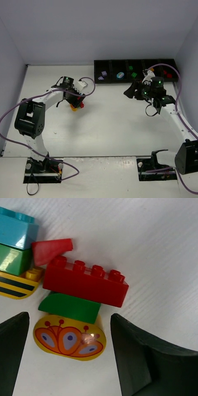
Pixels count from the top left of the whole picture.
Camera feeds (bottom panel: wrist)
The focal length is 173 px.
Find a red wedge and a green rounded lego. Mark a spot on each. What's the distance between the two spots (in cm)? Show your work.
Red wedge: at (51, 250), depth ≈ 13.8 cm
Green rounded lego: at (70, 308), depth ≈ 13.7 cm
Difference in the image plane ≈ 4.9 cm
Depth difference = 13.8 - 13.7 = 0.1 cm
Distance = √(difference in the image plane² + depth difference²) = √(4.9² + 0.1²) = 4.9 cm
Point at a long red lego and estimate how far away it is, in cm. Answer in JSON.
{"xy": [85, 281], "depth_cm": 13.0}
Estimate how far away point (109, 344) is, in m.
0.18
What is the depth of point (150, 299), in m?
0.16
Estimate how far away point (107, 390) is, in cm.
20.6
